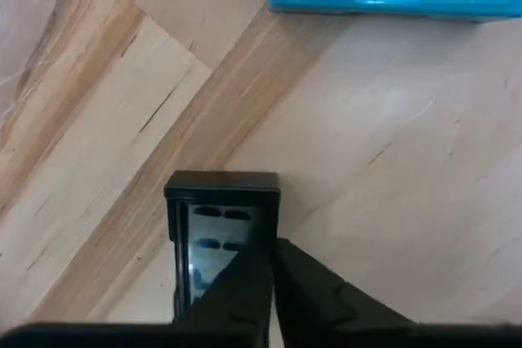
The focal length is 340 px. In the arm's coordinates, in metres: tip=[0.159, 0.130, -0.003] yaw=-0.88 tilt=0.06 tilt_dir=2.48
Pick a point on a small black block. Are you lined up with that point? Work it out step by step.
Small black block: at (219, 224)
Where the gripper would land: (268, 238)
Gap right in the image ~ -0.015 m
Gap up in the image ~ 0.014 m
Image right, in the arm's axes = (cos(yaw), sin(yaw)) = (cos(-0.88), sin(-0.88)) = (0.637, -0.771)
Image up, in the arm's axes = (-sin(yaw), cos(yaw)) = (0.771, 0.637)
Move = gap right * image right + gap up * image up = -0.015 * (0.637, -0.771) + 0.014 * (0.771, 0.637) = (0.001, 0.020) m
Target = tip + move = (0.159, 0.130) + (0.001, 0.020) = (0.160, 0.150) m
Distance to move = sqrt(0.001**2 + 0.020**2) = 0.02002 m
Lined up (within 0.02 m)? 0.02002 >= 0.02, so no
